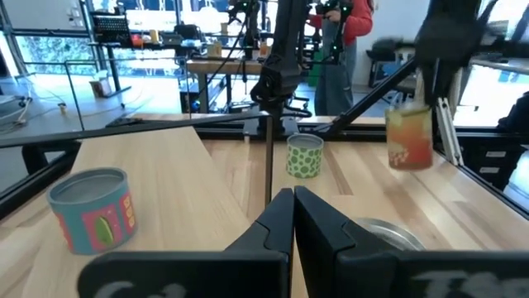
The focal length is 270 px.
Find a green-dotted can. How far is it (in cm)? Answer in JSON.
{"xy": [306, 144], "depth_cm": 46.4}
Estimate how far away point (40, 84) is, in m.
3.53
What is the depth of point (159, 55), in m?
3.45
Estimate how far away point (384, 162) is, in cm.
52.6
